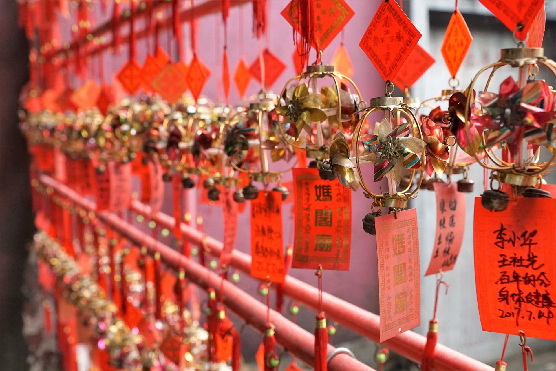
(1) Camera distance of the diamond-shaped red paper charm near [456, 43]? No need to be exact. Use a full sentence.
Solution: The z-distance from the camera to the diamond-shaped red paper charm near [456, 43] is 904 mm.
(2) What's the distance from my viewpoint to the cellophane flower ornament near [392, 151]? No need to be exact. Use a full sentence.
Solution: The cellophane flower ornament near [392, 151] is at a depth of 753 mm.
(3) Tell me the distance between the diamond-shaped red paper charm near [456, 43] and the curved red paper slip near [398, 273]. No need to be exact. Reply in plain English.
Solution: Straight-line distance, the diamond-shaped red paper charm near [456, 43] to the curved red paper slip near [398, 273]: 273 mm.
